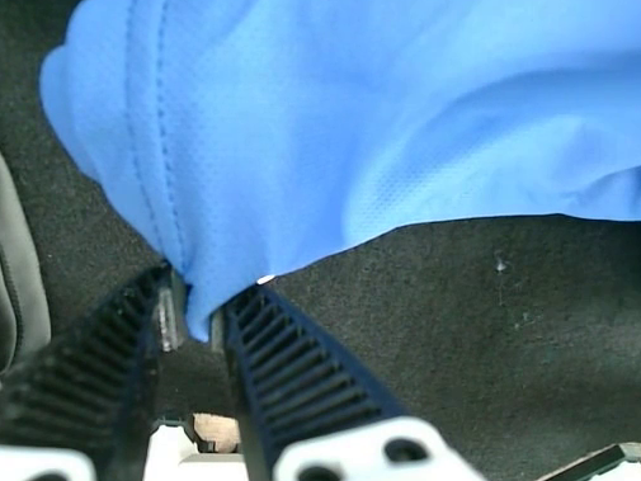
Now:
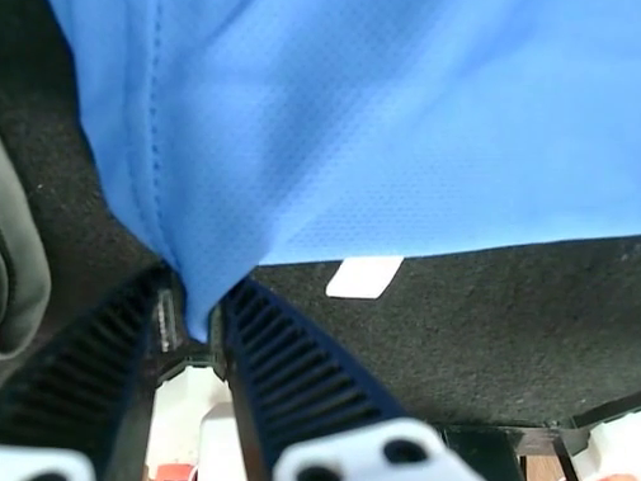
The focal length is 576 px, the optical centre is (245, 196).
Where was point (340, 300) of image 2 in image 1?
hidden
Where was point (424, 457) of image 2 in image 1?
on the gripper
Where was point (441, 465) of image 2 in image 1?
on the gripper
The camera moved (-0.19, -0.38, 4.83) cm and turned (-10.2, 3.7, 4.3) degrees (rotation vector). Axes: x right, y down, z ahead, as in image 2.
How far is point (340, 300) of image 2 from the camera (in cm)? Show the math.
In image 1: hidden, so can't triangulate
Estimated depth ≈ 18.9 cm
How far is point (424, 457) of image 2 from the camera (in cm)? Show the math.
In image 1: it moves with the camera, so can't triangulate
Estimated depth ≈ 7.8 cm
